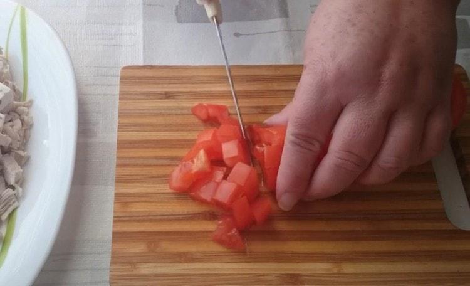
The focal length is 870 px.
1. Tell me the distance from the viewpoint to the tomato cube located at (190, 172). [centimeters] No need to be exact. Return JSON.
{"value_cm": 50}
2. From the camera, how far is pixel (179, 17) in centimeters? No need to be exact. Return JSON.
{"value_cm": 62}
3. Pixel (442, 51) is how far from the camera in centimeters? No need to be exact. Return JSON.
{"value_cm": 48}
